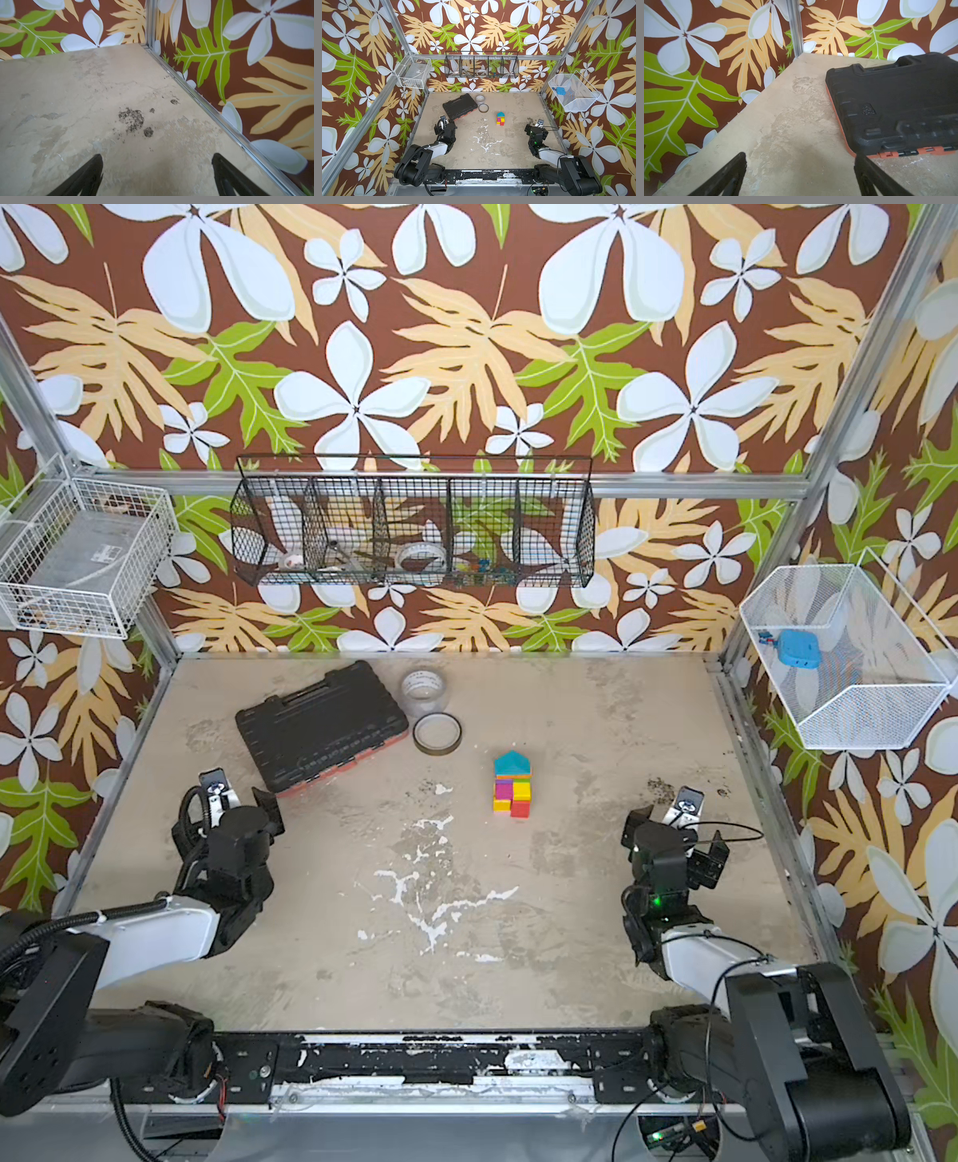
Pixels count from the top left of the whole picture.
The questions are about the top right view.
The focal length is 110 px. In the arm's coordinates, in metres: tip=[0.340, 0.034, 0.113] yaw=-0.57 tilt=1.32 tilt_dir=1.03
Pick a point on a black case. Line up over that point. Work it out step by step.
Black case: at (895, 105)
Going straight down, the gripper lands at: (809, 190)
Gap right in the picture ≈ 0.148 m
Gap up in the picture ≈ 0.084 m
Picture right, in the arm's axes = (cos(yaw), sin(yaw)) = (cos(-0.57), sin(-0.57)) = (0.842, -0.540)
Picture up, in the arm's axes = (-sin(yaw), cos(yaw)) = (0.540, 0.842)
Move = gap right × picture right + gap up × picture up = 0.148 × (0.842, -0.540) + 0.084 × (0.540, 0.842) = (0.170, -0.009) m
Target = tip + move = (0.340, 0.034) + (0.170, -0.009) = (0.510, 0.025) m
Length of the move = √(0.170² + (-0.009)²) = 0.170 m
Lined up before moving (within 0.02 m)? 0.170 ≥ 0.02, so no
